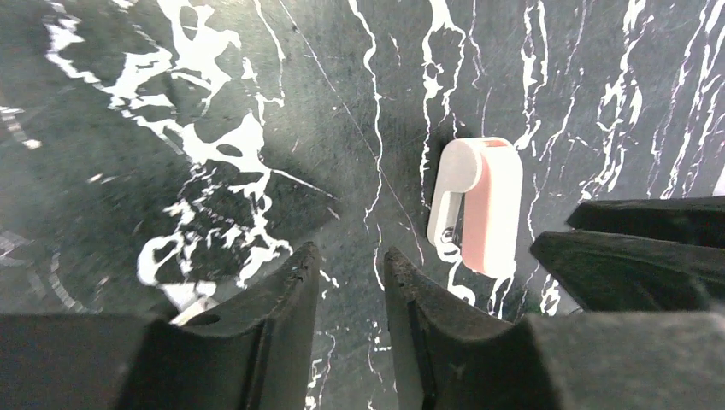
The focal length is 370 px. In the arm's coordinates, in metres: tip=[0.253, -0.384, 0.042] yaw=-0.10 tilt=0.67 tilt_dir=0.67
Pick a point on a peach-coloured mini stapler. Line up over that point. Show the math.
Peach-coloured mini stapler: pixel (479, 168)
Going straight down, the gripper lands at: (323, 227)
Offset right in the image ≈ 0.065 m
Offset up in the image ≈ 0.026 m
Image right, in the arm's axes = (cos(yaw), sin(yaw)) = (cos(-0.10), sin(-0.10)) = (0.995, -0.100)
Image up, in the arm's axes = (-sin(yaw), cos(yaw)) = (0.100, 0.995)
Move = offset right · image right + offset up · image up = 0.065 · (0.995, -0.100) + 0.026 · (0.100, 0.995) = (0.067, 0.019) m
Target = tip + move = (0.253, -0.384) + (0.067, 0.019) = (0.320, -0.365) m
Length of the move = √(0.067² + 0.019²) = 0.070 m
Lined up before the move (within 0.02 m)? 0.070 ≥ 0.02, so no
